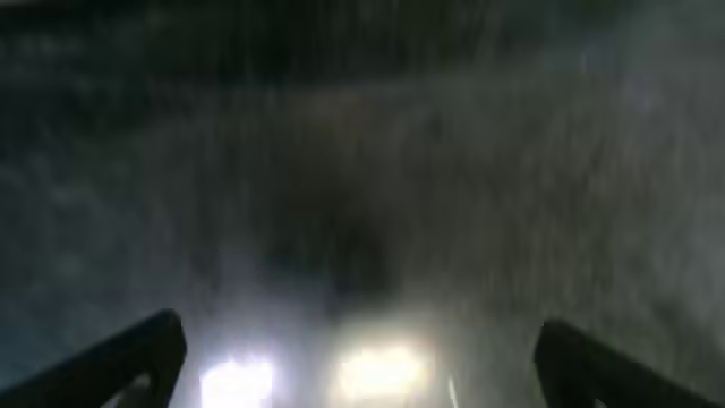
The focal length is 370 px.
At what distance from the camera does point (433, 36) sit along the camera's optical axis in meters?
0.231

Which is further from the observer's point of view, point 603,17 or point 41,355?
point 603,17

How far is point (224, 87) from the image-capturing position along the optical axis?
21.8 cm

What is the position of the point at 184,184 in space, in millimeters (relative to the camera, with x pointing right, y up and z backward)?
(-101, 13, -211)

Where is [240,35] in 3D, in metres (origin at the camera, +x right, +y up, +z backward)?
(-0.072, 0.103, -0.222)

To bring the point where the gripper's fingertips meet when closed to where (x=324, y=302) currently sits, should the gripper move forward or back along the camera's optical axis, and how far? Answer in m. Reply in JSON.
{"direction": "forward", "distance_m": 0.112}

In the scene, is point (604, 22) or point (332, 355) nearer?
point (332, 355)

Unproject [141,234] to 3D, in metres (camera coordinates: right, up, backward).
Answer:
(-0.123, -0.015, -0.207)

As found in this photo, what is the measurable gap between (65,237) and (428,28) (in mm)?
244

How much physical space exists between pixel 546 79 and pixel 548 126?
1.20 inches

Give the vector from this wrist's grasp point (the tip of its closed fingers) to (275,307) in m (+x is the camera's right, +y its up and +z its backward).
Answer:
(-0.048, -0.021, -0.110)

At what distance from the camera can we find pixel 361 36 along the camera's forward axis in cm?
22.7

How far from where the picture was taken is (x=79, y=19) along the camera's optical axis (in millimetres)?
215

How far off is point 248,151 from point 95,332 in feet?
0.422

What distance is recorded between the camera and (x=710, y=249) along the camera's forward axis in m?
0.228

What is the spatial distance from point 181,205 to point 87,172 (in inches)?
2.19

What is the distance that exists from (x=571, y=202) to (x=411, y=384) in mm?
145

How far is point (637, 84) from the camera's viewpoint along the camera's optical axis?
0.237m

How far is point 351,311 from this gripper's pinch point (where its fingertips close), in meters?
0.115

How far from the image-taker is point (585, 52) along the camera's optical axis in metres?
0.237

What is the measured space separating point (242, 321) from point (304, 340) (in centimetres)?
3.6

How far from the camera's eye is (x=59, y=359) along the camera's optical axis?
0.197m

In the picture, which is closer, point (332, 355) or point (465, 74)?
point (332, 355)

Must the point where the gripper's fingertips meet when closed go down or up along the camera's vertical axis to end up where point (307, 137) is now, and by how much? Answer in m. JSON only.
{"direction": "up", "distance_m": 0.076}

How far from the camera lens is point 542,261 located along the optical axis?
0.220m
